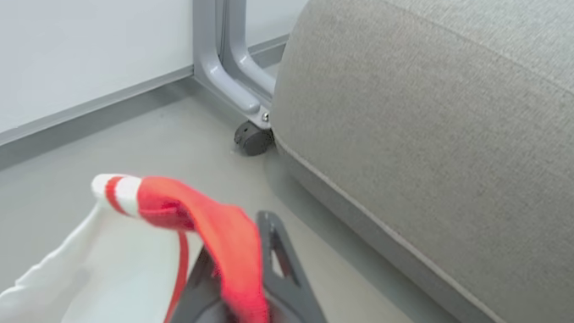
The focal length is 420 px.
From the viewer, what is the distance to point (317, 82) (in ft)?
1.552

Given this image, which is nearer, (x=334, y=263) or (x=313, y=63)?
(x=313, y=63)

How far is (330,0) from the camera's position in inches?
18.10

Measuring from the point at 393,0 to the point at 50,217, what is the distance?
488 mm

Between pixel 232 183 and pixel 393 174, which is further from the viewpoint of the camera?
pixel 232 183

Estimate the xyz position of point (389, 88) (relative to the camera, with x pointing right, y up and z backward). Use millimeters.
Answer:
(96, 67, -415)

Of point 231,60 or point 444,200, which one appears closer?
point 444,200

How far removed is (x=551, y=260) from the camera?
35.5cm

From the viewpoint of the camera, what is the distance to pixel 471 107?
1.225 ft

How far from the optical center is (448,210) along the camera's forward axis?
0.409 metres

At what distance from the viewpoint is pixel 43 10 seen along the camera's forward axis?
49.4 centimetres

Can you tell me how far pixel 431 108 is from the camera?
1.290 ft

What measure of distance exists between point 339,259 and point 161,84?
1.331ft

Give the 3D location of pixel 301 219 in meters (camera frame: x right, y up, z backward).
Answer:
(0.022, -0.084, -0.608)

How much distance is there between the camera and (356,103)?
0.442m

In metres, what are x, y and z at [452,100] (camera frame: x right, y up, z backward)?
(0.141, 0.051, -0.382)

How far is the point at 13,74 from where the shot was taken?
50.5 centimetres

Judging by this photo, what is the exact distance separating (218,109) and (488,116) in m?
0.494

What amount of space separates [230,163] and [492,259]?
398mm

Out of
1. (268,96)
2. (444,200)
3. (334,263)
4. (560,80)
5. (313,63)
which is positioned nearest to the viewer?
(560,80)

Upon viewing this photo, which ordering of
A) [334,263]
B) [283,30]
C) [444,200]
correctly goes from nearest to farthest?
[444,200] → [334,263] → [283,30]

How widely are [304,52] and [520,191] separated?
0.255 m
